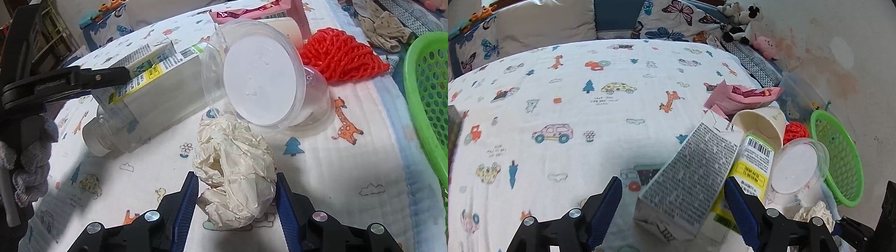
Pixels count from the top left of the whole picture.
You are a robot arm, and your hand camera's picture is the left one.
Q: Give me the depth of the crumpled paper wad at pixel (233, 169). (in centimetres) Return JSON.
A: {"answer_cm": 9.3}
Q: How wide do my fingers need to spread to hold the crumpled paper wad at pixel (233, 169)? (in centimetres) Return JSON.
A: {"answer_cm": 4.3}
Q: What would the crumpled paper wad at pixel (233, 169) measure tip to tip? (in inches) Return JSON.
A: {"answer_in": 2.5}
